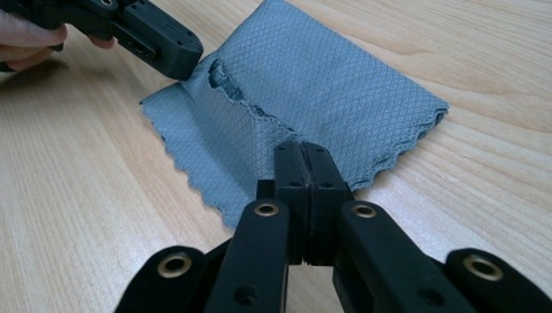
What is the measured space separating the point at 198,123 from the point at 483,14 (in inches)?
7.65

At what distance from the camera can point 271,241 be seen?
5.9 cm

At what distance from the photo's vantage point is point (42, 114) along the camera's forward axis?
184 millimetres

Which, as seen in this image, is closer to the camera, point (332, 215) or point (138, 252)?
point (332, 215)

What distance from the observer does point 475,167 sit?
0.124 metres

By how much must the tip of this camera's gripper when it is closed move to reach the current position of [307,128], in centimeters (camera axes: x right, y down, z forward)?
(0.6, -1.9, 1.8)

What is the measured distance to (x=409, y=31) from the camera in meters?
0.183

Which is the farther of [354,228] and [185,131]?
[185,131]

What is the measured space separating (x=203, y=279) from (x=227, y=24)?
0.676ft

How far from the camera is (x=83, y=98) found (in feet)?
0.616

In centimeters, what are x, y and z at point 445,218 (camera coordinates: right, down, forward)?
(6.9, 2.5, 11.3)

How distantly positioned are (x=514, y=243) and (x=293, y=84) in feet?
0.373

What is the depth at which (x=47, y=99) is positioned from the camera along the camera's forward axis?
0.192m

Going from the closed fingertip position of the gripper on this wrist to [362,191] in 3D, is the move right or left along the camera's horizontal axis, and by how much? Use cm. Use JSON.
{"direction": "right", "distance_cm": 2.5}

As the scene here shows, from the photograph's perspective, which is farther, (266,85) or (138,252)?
(266,85)

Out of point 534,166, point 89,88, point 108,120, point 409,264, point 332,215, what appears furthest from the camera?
point 89,88

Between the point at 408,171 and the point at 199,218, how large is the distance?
0.095m

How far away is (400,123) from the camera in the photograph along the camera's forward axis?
11.5cm

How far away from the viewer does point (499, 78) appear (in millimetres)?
151

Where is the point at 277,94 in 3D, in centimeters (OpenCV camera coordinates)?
(0.1, -3.1, 14.4)

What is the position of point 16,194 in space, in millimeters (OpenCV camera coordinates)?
(-138, 21, 149)

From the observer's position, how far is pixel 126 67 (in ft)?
0.662

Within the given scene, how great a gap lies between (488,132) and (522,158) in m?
0.017

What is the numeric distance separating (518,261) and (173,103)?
17.4 cm

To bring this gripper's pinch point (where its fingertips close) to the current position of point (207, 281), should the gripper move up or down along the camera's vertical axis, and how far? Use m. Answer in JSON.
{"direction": "down", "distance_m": 0.018}

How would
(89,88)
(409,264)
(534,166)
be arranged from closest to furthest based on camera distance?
(409,264), (534,166), (89,88)

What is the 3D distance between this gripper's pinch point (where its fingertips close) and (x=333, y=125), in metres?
0.029
